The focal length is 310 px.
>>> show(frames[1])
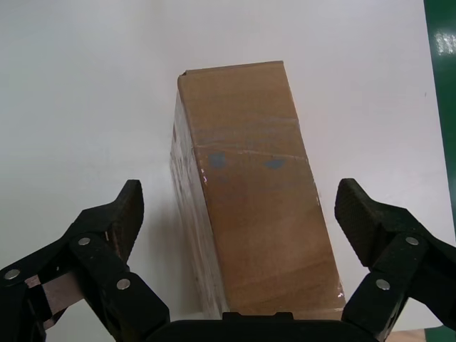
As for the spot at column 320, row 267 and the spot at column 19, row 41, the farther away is the spot at column 19, row 41.
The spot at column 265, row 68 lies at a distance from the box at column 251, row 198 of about 6.9 centimeters.
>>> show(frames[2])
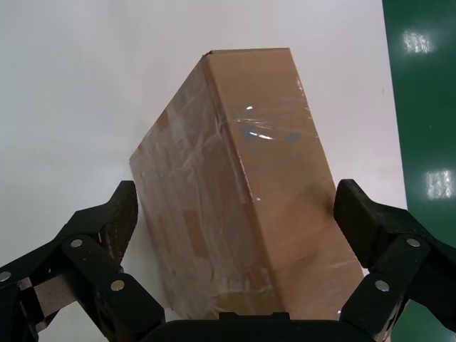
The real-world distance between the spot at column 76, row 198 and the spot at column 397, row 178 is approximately 39.8 centimeters.
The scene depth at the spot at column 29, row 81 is 34.0 centimeters.
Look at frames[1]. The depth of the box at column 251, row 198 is 15.0 centimeters.
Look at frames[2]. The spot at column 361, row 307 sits 7.5 centimeters from the camera.
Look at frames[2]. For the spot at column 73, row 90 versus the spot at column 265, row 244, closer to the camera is the spot at column 265, row 244.
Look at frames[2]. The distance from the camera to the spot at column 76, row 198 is 33.2 centimeters.
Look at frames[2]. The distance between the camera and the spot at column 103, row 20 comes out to 36.8 centimeters.
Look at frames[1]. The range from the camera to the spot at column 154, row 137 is 35.8 centimeters.
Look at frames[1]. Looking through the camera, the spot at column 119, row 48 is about 37.0 centimeters away.
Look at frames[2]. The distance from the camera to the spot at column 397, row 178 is 41.6 centimeters.
